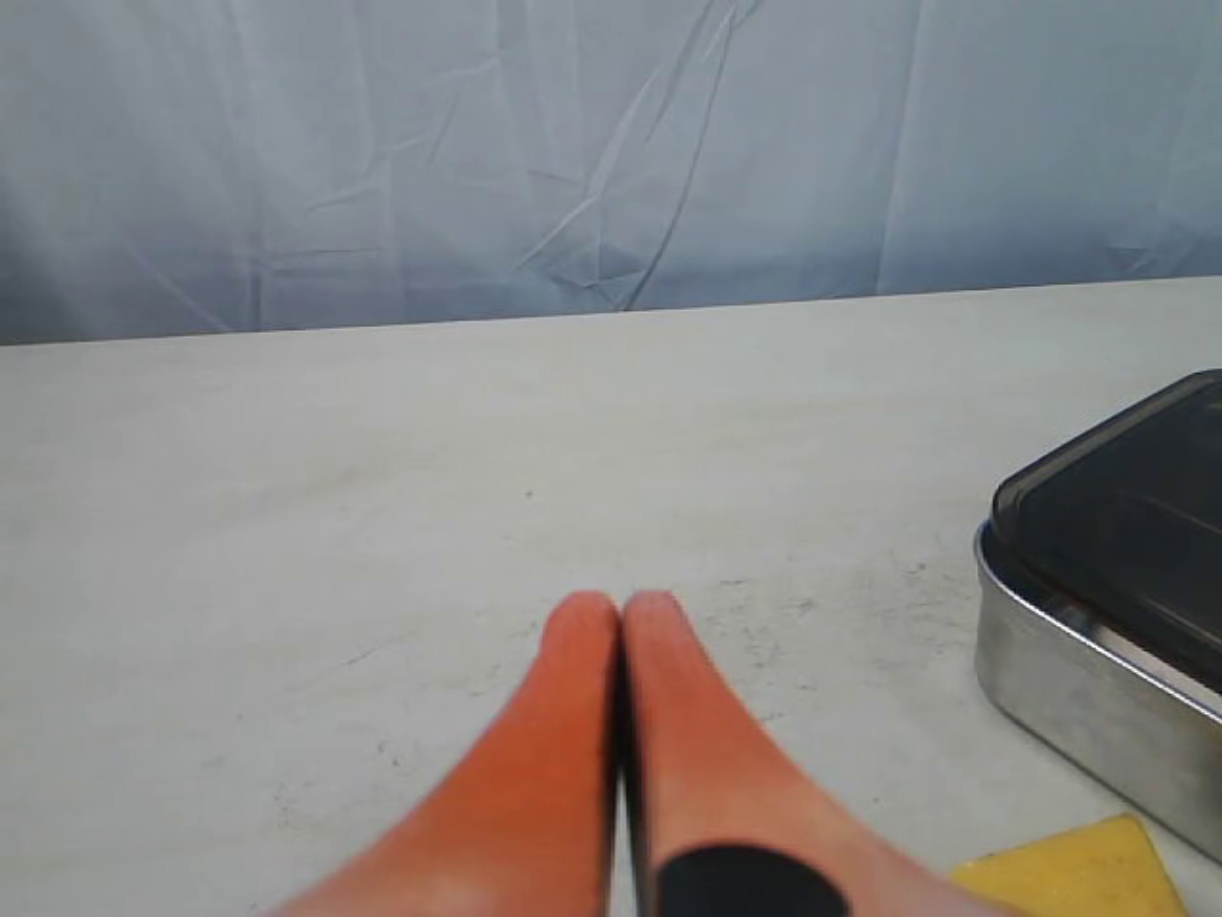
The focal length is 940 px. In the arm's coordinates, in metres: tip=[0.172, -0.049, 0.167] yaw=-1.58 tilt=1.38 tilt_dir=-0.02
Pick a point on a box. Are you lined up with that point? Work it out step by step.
Box: at (1089, 698)
Spot straight below the gripper: below the image
Error right in the image ≈ 0.165 m
Error up in the image ≈ 0.134 m
Image right, in the arm's axes = (cos(yaw), sin(yaw)) = (cos(-1.58), sin(-1.58)) = (-0.009, -1.000)
Image up, in the arm's axes = (-sin(yaw), cos(yaw)) = (1.000, -0.009)
Move = error right × image right + error up × image up = 0.165 × (-0.009, -1.000) + 0.134 × (1.000, -0.009) = (0.133, -0.166) m
Target = tip + move = (0.172, -0.049) + (0.133, -0.166) = (0.305, -0.215) m
Distance to move = √(0.133² + (-0.166)²) = 0.213 m
Lined up (within 0.02 m)? 0.213 ≥ 0.02, so no
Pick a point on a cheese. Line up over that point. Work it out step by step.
Cheese: at (1070, 870)
Spot straight below the gripper: below the image
Error right in the image ≈ 0.141 m
Error up in the image ≈ 0.080 m
Image right, in the arm's axes = (cos(yaw), sin(yaw)) = (cos(-1.58), sin(-1.58)) = (-0.009, -1.000)
Image up, in the arm's axes = (-sin(yaw), cos(yaw)) = (1.000, -0.009)
Move = error right × image right + error up × image up = 0.141 × (-0.009, -1.000) + 0.080 × (1.000, -0.009) = (0.079, -0.142) m
Target = tip + move = (0.172, -0.049) + (0.079, -0.142) = (0.251, -0.191) m
Distance to move = √(0.079² + (-0.142)²) = 0.162 m
Lined up before the move (within 0.02 m)? 0.162 ≥ 0.02, so no
